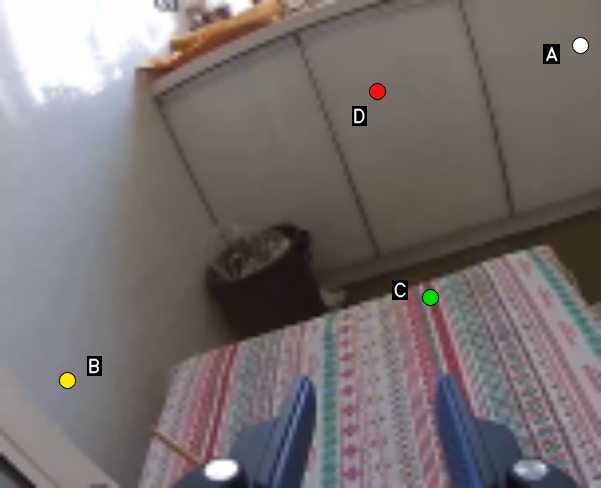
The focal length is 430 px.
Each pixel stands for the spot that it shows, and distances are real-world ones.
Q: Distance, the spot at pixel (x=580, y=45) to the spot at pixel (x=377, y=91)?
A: 55.3 cm
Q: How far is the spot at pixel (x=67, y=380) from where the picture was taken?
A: 54.5 cm
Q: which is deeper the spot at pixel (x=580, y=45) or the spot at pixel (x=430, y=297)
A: The spot at pixel (x=580, y=45)
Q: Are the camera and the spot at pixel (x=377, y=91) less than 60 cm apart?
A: No
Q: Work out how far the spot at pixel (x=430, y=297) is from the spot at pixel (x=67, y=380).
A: 53.9 cm
